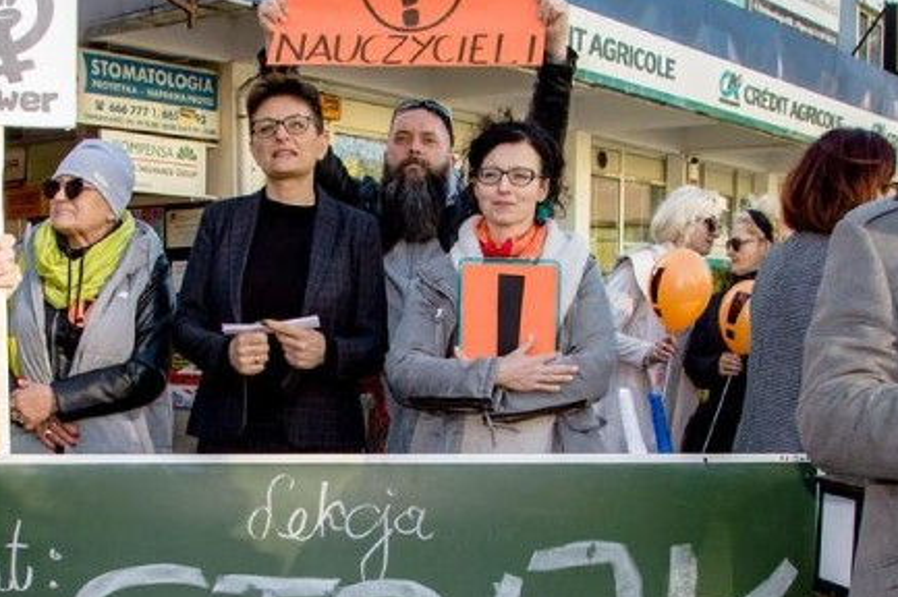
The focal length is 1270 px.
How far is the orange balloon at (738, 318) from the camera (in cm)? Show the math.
Endpoints: (740, 281), (737, 355)
True span ~ 32.4 cm
Span in pixels = sqrt((740 - 737)**2 + (355 - 281)**2) = 74 px
Depth = focal length * true span / span in pixels = 1270 * 32.4 / 74 = 556.1 cm
